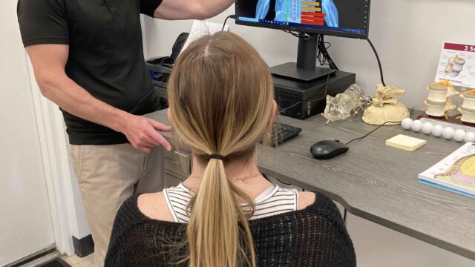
[request] i need the depth for the gold necklace
Answer in a sentence.
[reply] The depth is 1.42m.
[request] Can you see whether the monitor stand or the computer mouse is farther from the camera? Answer in a sentence.
[reply] The monitor stand is further away.
[request] Measure longest side of the computer mouse. Answer in a sentence.
[reply] It's 0.10m long.
